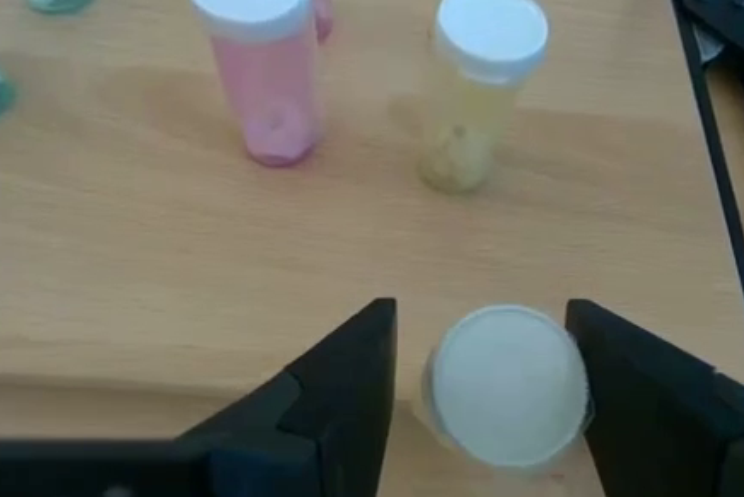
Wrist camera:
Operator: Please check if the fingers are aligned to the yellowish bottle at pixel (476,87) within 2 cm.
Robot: no
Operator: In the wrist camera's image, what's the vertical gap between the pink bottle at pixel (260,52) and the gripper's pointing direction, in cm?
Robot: up by 4.7 cm
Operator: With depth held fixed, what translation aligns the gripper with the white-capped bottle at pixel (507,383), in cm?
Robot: right by 0.1 cm, down by 0.2 cm
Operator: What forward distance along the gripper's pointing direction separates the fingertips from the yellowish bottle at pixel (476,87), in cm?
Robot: approx. 3.8 cm
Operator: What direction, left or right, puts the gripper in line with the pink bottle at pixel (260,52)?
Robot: left
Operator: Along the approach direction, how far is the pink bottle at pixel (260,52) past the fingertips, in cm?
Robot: approx. 3.9 cm
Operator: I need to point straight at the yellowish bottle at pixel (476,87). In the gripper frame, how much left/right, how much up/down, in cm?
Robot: left by 0.2 cm, up by 3.9 cm
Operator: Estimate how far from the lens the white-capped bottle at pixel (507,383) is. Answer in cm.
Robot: approx. 9.2 cm
